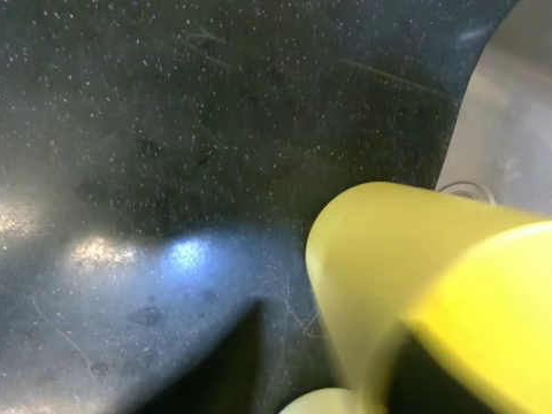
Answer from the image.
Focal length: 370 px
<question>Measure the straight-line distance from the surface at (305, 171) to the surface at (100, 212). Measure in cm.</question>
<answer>7.2 centimeters</answer>
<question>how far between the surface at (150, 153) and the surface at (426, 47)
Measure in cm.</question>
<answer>11.0 centimeters</answer>
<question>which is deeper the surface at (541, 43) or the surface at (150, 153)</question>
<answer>The surface at (541, 43)</answer>
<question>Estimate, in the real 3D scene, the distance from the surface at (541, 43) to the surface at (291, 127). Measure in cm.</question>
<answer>12.4 centimeters</answer>
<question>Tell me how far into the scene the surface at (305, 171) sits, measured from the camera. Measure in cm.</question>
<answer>14.2 centimeters</answer>
